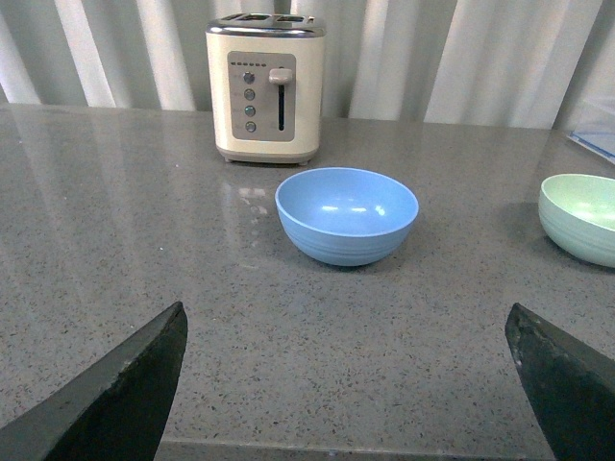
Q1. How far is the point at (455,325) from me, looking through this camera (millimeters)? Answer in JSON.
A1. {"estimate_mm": 303}

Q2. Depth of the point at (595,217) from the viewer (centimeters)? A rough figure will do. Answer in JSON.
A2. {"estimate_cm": 43}

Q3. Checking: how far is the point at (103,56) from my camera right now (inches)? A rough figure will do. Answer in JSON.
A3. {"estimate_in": 29}

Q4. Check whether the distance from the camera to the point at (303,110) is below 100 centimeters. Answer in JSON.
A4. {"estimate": true}

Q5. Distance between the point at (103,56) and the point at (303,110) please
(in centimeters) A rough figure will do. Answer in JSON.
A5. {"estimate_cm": 48}

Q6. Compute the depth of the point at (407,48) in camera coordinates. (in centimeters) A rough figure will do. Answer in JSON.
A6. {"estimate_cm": 71}

